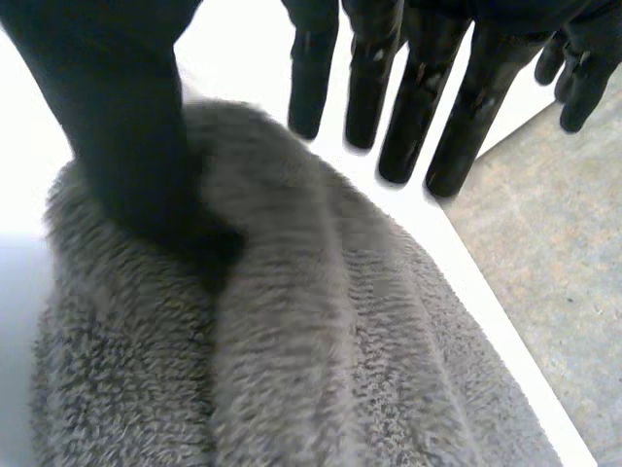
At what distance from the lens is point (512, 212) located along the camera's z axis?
0.75 meters

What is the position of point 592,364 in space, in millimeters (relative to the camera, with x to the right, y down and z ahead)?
(429, 202, 571)

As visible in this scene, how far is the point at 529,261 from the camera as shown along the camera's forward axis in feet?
2.28

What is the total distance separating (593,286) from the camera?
60.9 cm

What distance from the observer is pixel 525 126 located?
2.646 feet

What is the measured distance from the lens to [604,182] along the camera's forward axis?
2.158ft

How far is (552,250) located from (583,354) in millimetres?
181

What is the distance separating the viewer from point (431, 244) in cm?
60.5

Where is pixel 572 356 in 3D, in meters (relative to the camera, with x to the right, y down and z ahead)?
(0.414, 0.197, 0.591)

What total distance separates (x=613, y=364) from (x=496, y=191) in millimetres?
372

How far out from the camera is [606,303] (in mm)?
588

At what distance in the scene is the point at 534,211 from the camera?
724mm

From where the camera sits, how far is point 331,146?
21.03 inches

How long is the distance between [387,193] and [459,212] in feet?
1.04

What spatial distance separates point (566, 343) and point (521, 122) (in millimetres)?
451

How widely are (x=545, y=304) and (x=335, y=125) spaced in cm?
46.5

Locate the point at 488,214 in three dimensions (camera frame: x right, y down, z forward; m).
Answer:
(0.373, -0.033, 0.788)
